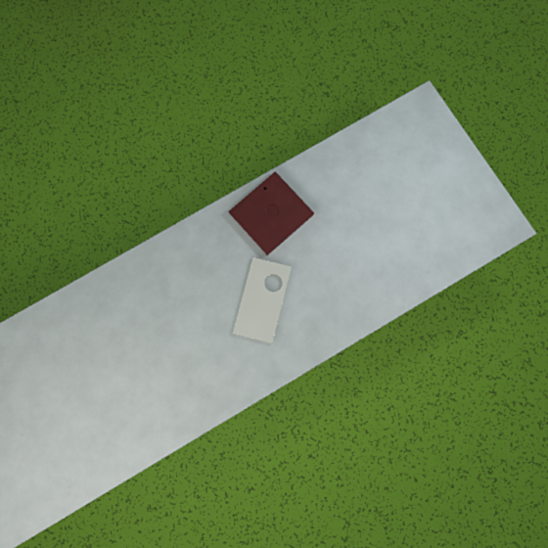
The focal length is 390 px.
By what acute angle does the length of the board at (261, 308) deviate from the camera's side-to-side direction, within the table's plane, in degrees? 76 degrees
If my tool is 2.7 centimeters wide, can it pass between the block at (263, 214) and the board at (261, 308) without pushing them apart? nope
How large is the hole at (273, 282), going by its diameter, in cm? 5.0 centimeters
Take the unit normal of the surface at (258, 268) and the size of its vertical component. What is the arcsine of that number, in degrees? 90 degrees
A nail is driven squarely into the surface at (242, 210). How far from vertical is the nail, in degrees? 0 degrees
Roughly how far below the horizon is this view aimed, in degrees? 82 degrees
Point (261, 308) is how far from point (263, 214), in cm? 26.4 centimeters
